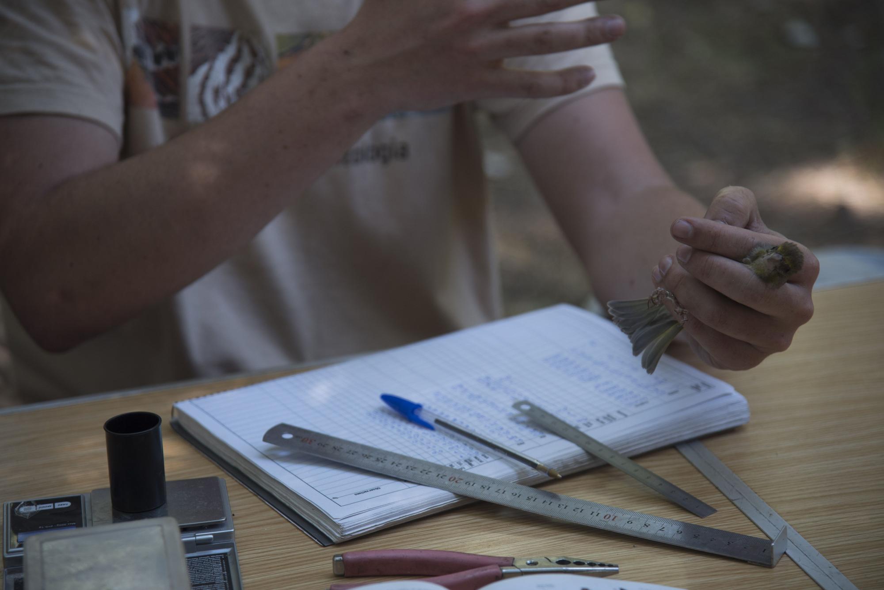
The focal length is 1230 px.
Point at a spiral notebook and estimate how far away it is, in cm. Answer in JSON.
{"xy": [464, 397], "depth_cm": 70.8}
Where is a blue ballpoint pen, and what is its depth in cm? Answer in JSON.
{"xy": [471, 435], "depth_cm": 65.6}
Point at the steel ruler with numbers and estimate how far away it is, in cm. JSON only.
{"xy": [528, 498], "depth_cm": 60.9}
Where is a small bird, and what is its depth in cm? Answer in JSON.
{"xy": [667, 327], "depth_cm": 65.8}
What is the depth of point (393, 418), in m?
0.688
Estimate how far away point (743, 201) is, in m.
0.631
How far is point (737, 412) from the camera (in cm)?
69.1
